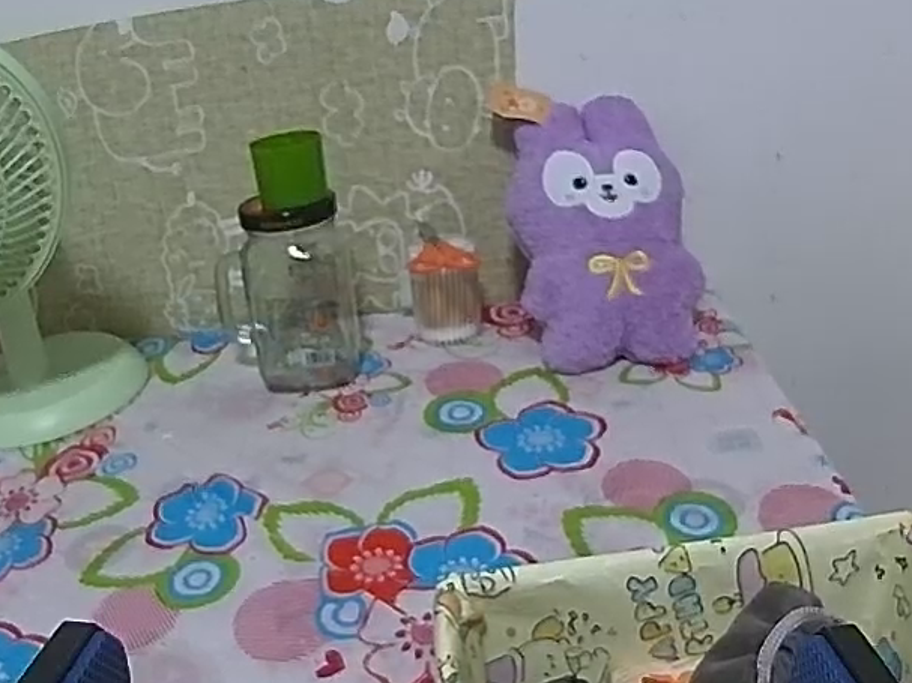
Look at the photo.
Prompt: Scanning this image left to right, as in English, would you reach the purple plush bunny after or before the centre?
Response: after

Prompt: If the left half of the photo were blacked out, could you still see the purple plush bunny?
Response: yes

